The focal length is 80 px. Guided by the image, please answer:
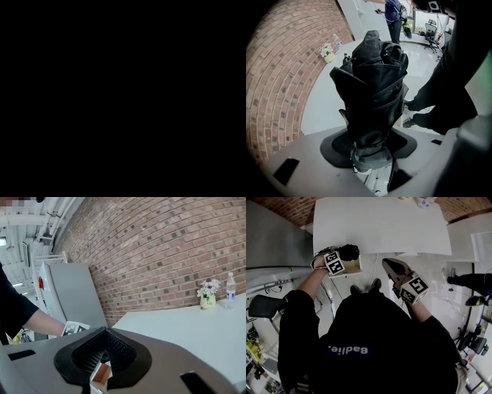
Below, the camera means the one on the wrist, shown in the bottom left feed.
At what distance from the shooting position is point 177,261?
552mm

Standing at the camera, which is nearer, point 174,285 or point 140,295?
point 174,285

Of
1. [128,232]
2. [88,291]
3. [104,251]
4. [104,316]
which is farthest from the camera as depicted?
[104,316]

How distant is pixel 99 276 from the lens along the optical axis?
958 millimetres

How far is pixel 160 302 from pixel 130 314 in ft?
1.033

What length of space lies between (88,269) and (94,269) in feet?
0.297

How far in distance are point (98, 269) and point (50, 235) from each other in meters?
1.539

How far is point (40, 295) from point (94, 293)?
761 millimetres

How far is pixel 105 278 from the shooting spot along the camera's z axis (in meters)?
0.931

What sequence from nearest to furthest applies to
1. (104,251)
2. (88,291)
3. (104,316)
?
1. (104,251)
2. (88,291)
3. (104,316)

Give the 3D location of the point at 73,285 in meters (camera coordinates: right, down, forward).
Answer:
(-0.513, -0.097, 0.715)

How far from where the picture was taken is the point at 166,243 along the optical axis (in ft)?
1.768

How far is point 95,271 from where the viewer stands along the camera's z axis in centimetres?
96.6

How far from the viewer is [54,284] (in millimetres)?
544

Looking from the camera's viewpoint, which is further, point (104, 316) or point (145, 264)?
point (104, 316)

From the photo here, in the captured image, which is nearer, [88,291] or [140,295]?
[140,295]

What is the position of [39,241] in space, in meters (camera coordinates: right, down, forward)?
(-1.751, -1.160, 0.895)

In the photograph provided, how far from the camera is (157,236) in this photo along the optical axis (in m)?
0.546

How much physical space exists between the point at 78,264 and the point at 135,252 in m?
0.655

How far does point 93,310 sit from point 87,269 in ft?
1.764

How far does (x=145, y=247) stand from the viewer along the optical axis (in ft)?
2.035

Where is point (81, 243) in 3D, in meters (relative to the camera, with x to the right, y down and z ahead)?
(-0.591, -0.773, 0.921)

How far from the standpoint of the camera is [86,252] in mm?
936
